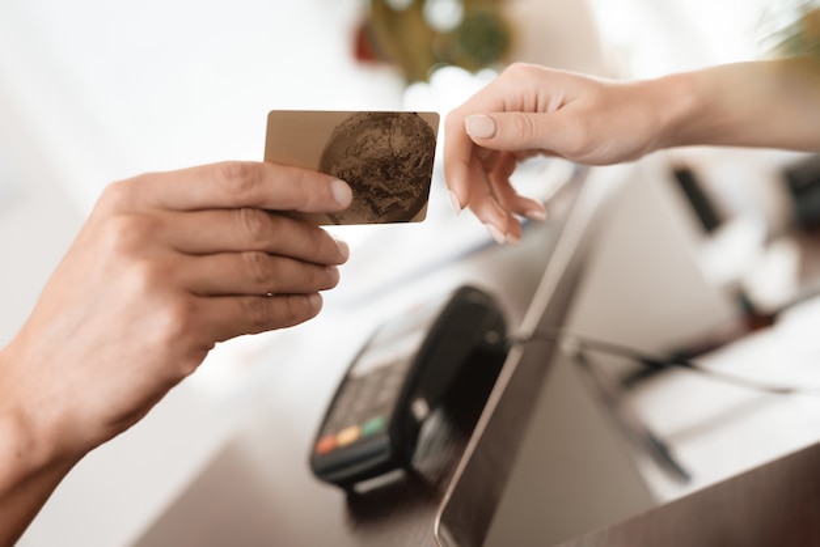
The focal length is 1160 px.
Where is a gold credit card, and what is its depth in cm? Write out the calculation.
Location: (362, 158)
Opposite edges: (267, 128), (431, 179)
Size in the image = √((431 - 267)² + (179 - 128)²) = 172 px
True size ≈ 8.4 cm
Depth = focal length · true size / size in the image = 1160 · 8.4 / 172 = 56.7 cm
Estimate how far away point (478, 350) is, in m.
0.719
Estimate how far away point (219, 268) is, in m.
0.525
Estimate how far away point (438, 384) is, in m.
0.672
